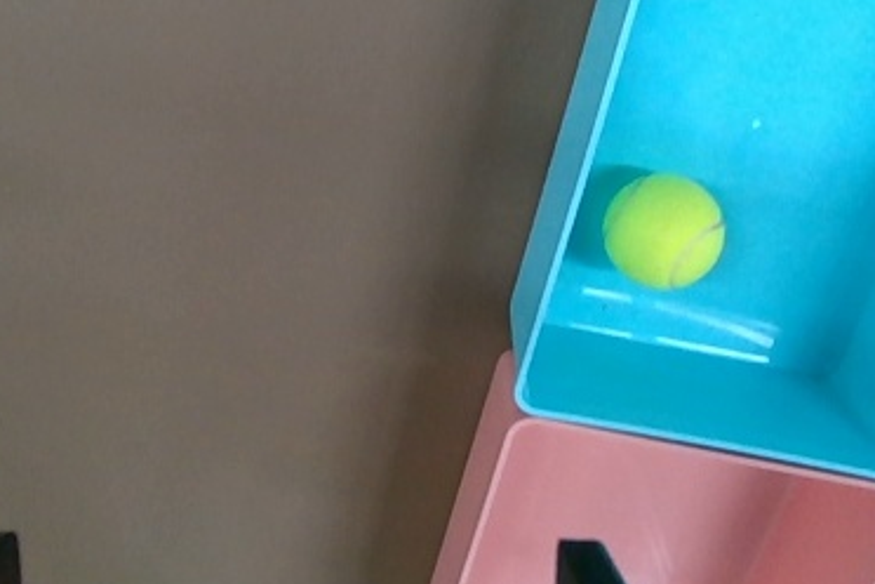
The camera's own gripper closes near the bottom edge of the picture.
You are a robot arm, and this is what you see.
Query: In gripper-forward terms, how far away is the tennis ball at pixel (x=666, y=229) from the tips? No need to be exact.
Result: 34 cm
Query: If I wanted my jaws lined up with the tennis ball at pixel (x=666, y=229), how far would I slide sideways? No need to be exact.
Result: right: 19 cm
